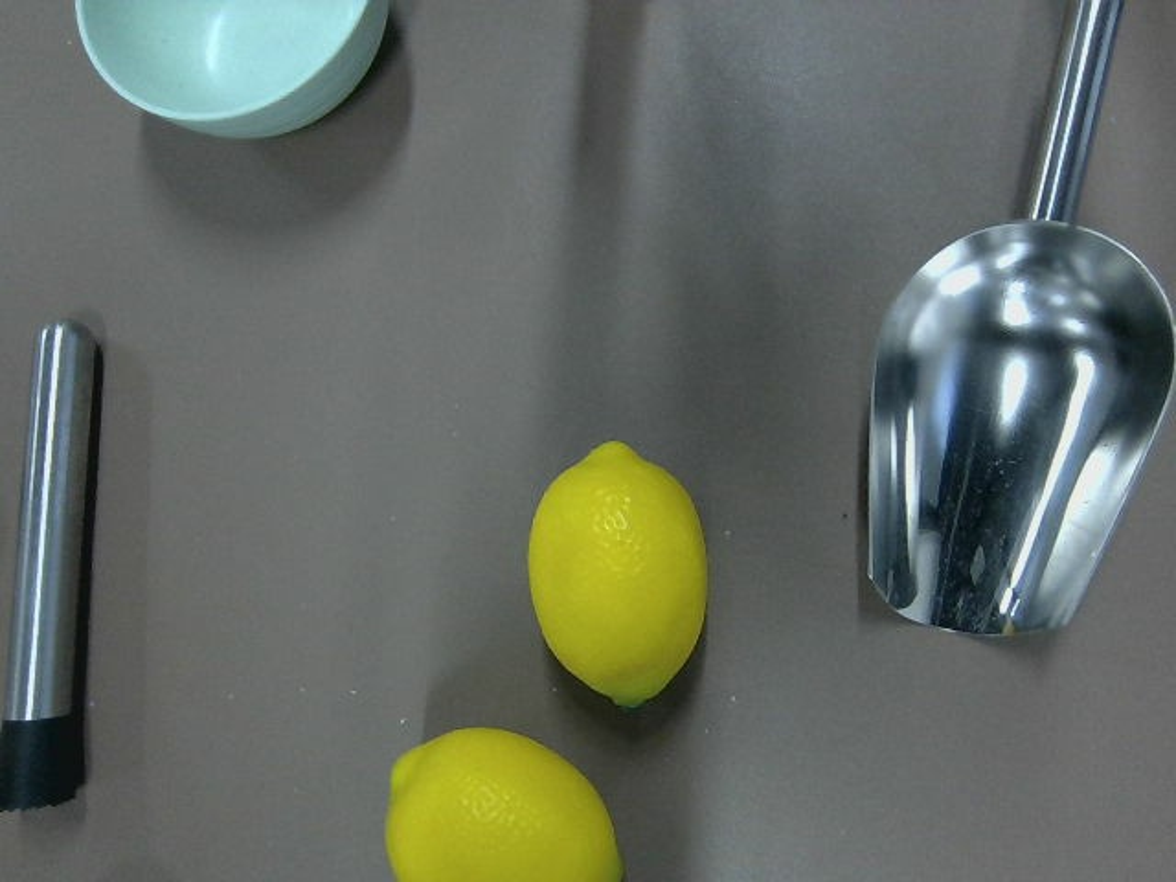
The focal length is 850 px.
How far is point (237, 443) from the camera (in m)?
0.377
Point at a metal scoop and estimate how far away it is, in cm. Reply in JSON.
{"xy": [1022, 368], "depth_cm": 30.3}
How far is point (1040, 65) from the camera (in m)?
0.345
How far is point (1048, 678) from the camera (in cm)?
31.3
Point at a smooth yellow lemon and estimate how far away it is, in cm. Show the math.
Pixel: (618, 550)
Edge pixels: (559, 661), (677, 483)
Span in the image = √((677 - 559)² + (661 - 483)²) = 214 px
Physical span ≈ 7.4 cm
Distance from the camera = focal length · physical span / span in the image = 850 · 7.4 / 214 = 29.4 cm
